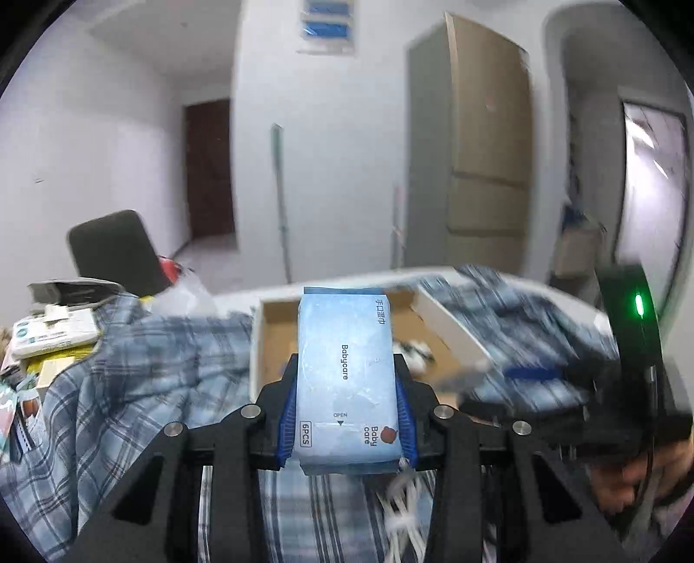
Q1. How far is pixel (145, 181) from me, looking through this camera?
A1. 2.10 metres

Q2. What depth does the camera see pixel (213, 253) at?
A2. 3.08 metres

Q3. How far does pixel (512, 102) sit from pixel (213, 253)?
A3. 3.38 metres

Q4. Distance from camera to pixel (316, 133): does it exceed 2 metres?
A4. no

